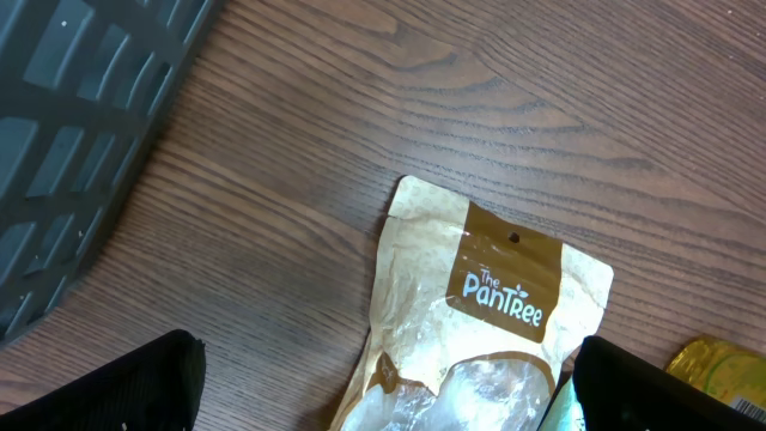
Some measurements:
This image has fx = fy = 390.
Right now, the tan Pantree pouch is 0.13 m from the gripper tips.
